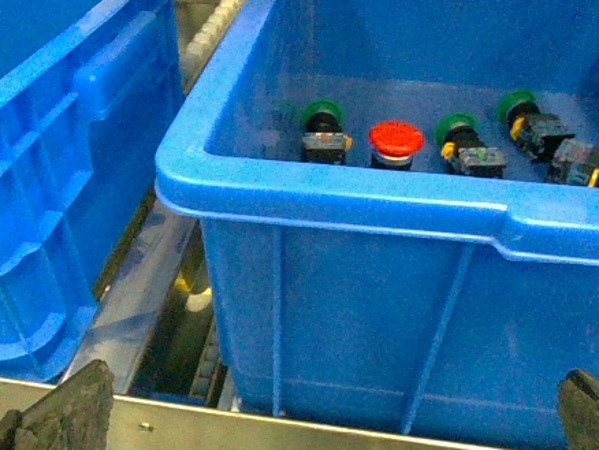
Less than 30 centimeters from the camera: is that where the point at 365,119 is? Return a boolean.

false

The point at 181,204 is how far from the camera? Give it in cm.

18.7 centimeters

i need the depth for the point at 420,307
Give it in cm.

21.4 centimeters

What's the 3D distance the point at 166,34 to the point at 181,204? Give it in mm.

293 millimeters

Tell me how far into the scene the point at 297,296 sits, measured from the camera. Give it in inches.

8.7 inches

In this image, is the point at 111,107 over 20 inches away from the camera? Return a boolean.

false

